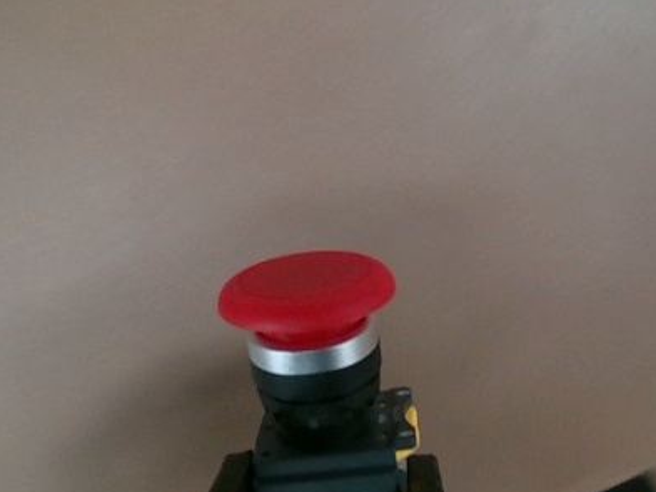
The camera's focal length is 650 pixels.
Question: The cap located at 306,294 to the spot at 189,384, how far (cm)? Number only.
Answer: 33.1

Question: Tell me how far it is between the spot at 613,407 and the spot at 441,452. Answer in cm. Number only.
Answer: 11.4

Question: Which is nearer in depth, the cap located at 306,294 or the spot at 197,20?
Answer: cap located at 306,294

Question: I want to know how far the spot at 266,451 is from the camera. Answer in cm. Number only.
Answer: 14.5

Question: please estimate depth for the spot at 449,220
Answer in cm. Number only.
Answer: 39.1

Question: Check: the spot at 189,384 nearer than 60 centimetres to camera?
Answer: Yes

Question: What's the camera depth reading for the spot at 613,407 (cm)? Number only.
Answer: 39.7

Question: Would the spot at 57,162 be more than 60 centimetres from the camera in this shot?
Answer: No

